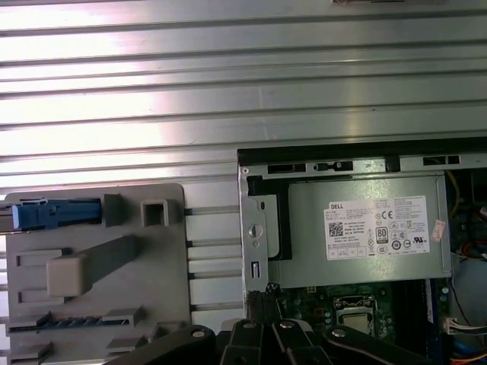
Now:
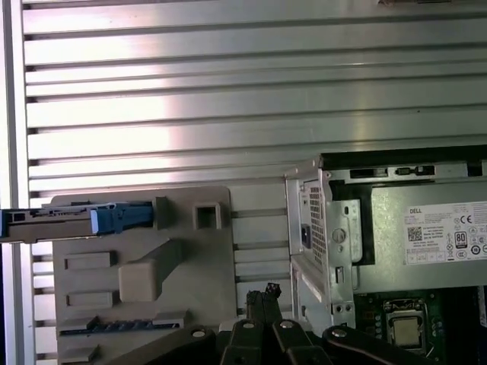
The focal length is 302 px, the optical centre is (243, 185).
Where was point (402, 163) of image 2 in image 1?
[319, 159]
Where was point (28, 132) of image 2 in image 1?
out of view
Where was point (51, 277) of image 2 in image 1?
[5, 274]
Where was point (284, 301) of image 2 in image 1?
[236, 298]
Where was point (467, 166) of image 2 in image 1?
[385, 162]
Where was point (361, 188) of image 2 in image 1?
[279, 184]
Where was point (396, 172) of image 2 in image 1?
[314, 167]
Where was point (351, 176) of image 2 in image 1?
[269, 172]
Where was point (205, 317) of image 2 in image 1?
[159, 313]
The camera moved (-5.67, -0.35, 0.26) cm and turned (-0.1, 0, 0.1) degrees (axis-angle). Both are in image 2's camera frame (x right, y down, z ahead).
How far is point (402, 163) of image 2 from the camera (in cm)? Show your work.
Same point in image 1: (319, 159)
Lens distortion: small
With the camera's turn undone = (319, 159) rotated by (0.1, 0, -0.1) degrees = (319, 158)
Parallax in x = 319 - 402 = -83 px
Pixels from centre = 319 - 243 = 76 px
Depth = (focal length * move right - pixels from centre * move ahead) / parallax = (302 * (-5.67) - 76 * 0.26) / (-83) = (-1712.34 - 19.76) / (-83) = -1732.1 / (-83) = 20.9 cm
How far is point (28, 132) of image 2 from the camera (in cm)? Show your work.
Same point in image 1: out of view, so can't triangulate
Depth by eye ≈ 37.2 cm
